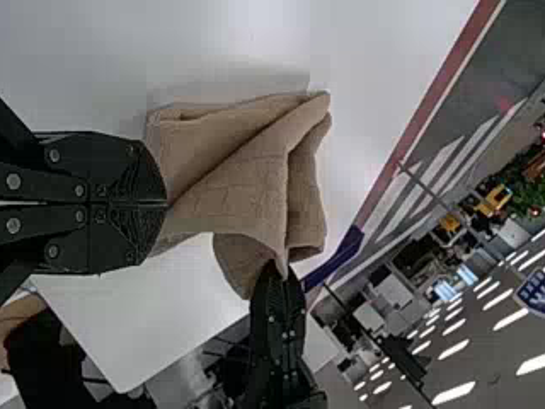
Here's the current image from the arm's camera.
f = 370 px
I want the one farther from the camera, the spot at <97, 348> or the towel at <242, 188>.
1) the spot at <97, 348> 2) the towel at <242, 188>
1) the spot at <97, 348>
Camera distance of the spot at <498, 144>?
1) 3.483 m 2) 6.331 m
2) 6.331 m
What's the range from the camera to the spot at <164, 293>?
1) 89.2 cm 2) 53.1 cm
2) 53.1 cm
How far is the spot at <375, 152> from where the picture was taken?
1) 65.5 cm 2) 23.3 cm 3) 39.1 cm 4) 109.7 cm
1) 65.5 cm
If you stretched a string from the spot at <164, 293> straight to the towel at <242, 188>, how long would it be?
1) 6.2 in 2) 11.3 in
2) 11.3 in
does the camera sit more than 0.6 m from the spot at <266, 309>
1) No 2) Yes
1) No
